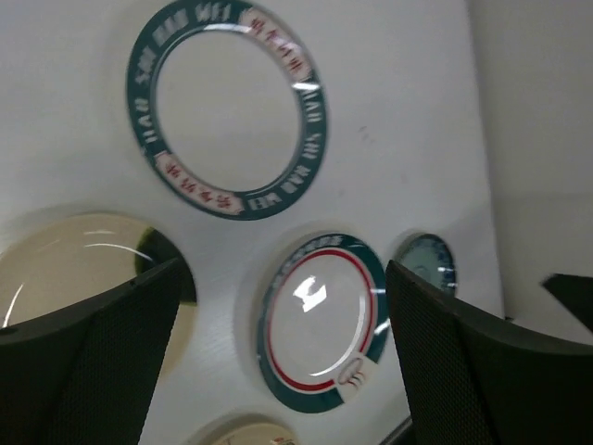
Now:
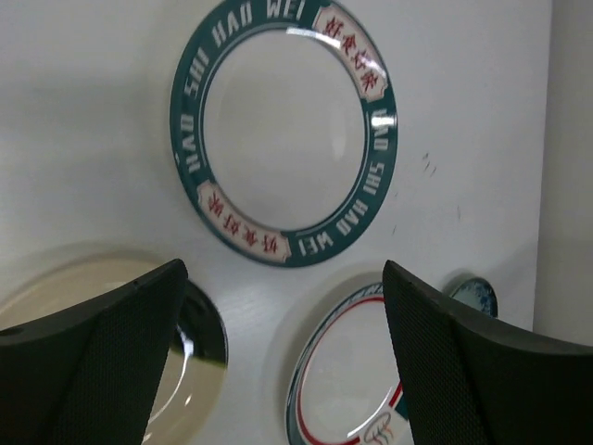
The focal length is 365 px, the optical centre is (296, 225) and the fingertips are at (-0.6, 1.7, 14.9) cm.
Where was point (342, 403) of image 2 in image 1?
[311, 346]
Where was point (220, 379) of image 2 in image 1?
[193, 318]
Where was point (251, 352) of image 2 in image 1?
[219, 292]
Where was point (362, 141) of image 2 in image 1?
[296, 115]
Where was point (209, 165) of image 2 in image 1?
[165, 139]
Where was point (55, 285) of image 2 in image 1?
[44, 234]
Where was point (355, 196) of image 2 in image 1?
[296, 162]
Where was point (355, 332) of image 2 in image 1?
[314, 281]
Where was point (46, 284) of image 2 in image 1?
[33, 235]
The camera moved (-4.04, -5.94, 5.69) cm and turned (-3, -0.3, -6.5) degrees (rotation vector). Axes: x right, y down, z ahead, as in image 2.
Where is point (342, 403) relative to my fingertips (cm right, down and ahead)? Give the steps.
Match in image 1: (311, 346)
Lens distortion: small
With the camera's turn undone = (311, 346) rotated by (3, 0.3, 6.5) degrees = (300, 326)
Disparity in y = 326 − 403 = -77 px
Pixels from centre = 326 − 225 = 101 px
Depth = (focal length × move down − pixels from centre × move ahead) / disparity = (365 × (-5.94) − 101 × 5.69) / (-77) = (-2168.1 − 574.69) / (-77) = -2742.79 / (-77) = 35.6 cm
Right of the camera = (x − centre x) × depth / focal length = (342 − 296) × 35.6 / 365 = 4.5 cm
Down from the camera = (y − centre y) × depth / focal length = (403 − 225) × 35.6 / 365 = 17.4 cm
Offset = (right, down, depth) − fingertips = (4.5, 17.4, 35.6) − (-0.6, 1.7, 14.9) = (5.1, 15.7, 20.7) cm
Would closing now pinch that exact spot? no
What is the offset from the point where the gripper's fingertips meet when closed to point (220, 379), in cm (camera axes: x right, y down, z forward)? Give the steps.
Match in image 1: (193, 318)
Lens distortion: small
With the camera's turn undone = (193, 318) rotated by (3, 0.3, 6.5) degrees = (188, 286)
Disparity in y = 286 − 379 = -93 px
Pixels from centre = 286 − 225 = 61 px
Depth = (focal length × move down − pixels from centre × move ahead) / disparity = (365 × (-5.94) − 61 × 5.69) / (-93) = (-2168.1 − 347.09) / (-93) = -2515.19 / (-93) = 27.0 cm
Right of the camera = (x − centre x) × depth / focal length = (220 − 296) × 27.0 / 365 = -5.6 cm
Down from the camera = (y − centre y) × depth / focal length = (379 − 225) × 27.0 / 365 = 11.4 cm
Offset = (right, down, depth) − fingertips = (-5.6, 11.4, 27.0) − (-0.6, 1.7, 14.9) = (-5.0, 9.7, 12.1) cm
Would closing now pinch that exact spot? no
